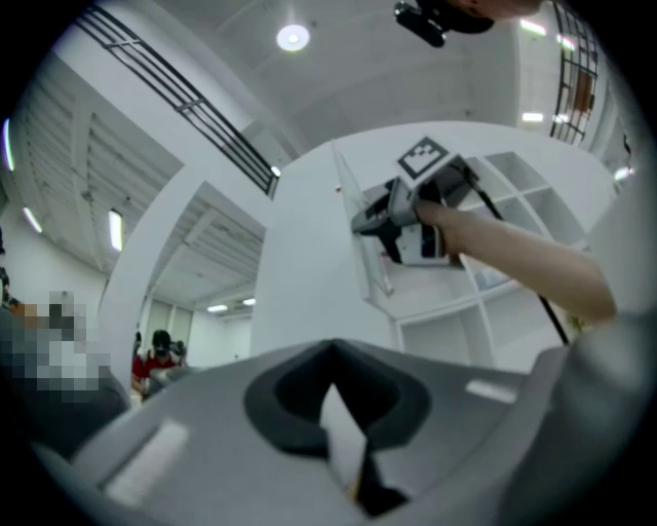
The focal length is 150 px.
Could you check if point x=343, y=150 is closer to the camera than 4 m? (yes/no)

Yes.

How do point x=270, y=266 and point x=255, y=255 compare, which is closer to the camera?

Point x=270, y=266.

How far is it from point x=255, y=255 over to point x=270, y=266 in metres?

Roughly 1.40 m.

